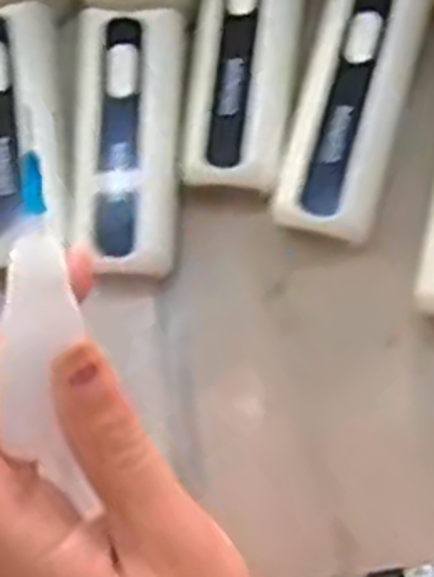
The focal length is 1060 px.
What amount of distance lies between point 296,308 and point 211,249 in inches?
1.59

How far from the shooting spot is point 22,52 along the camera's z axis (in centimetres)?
40.7

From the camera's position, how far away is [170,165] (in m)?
0.402

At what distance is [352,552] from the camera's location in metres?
0.381

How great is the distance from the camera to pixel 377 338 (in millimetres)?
396

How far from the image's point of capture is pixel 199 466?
1.293 feet

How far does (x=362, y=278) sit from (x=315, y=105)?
0.222 feet

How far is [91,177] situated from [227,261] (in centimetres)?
6.0

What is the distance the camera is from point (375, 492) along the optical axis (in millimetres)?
386

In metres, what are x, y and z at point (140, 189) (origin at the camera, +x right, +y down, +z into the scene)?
(-0.028, -0.037, 0.393)

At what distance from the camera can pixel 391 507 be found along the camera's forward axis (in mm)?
384

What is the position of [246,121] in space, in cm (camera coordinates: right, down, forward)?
(1.1, -6.2, 39.5)

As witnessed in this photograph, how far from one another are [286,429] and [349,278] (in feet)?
0.200

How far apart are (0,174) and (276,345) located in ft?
0.396

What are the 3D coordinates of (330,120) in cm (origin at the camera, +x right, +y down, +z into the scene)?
(4.2, -6.2, 38.8)

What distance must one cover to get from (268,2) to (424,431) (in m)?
0.172

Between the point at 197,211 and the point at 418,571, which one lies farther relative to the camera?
the point at 197,211

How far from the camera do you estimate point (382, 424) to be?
391 mm

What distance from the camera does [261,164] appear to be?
393 mm
